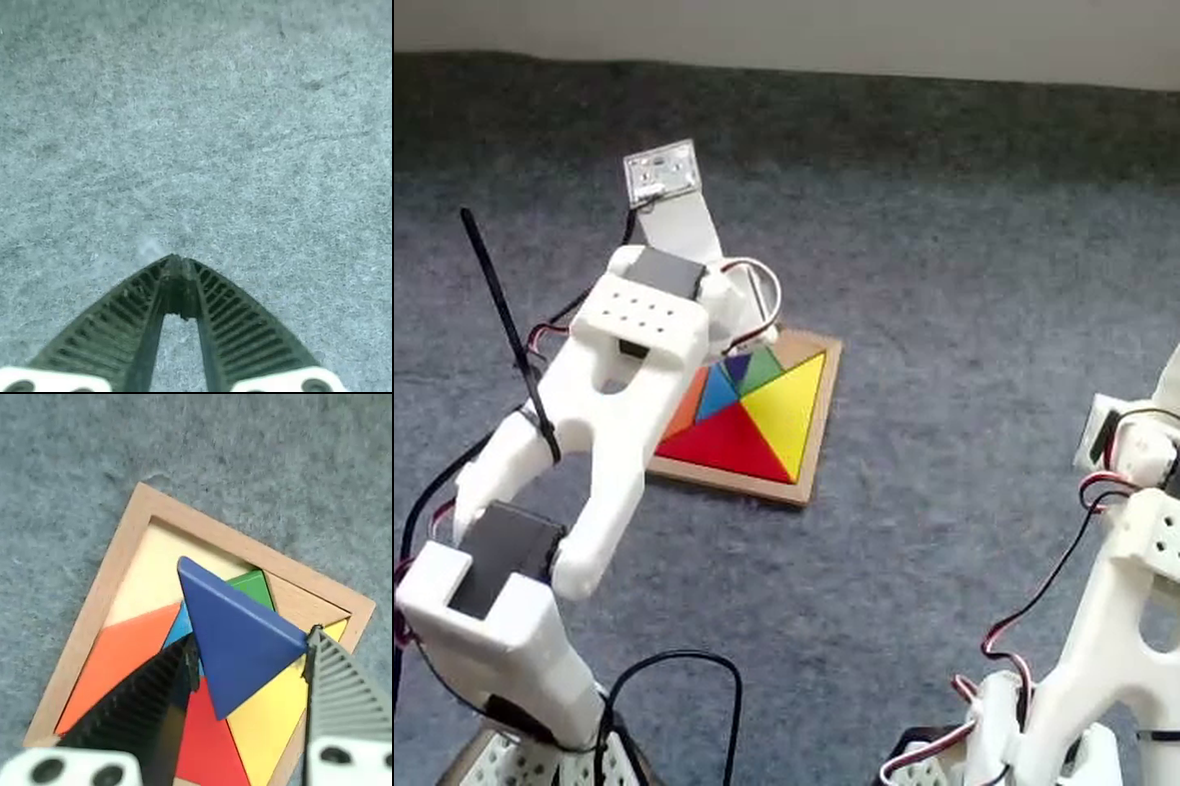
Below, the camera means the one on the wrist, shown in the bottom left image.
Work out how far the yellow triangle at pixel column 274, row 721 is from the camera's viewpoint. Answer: Roughly 17.1 cm
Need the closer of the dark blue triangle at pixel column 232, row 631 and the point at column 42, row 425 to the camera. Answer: The dark blue triangle at pixel column 232, row 631
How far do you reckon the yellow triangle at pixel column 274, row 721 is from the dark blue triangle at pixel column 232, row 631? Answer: Roughly 7.0 cm
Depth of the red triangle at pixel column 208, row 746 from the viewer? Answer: Roughly 16.9 cm
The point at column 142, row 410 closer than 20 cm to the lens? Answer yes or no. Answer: Yes
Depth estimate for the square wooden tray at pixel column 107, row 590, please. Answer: Roughly 15.5 cm
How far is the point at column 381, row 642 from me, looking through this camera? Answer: Roughly 18.3 cm
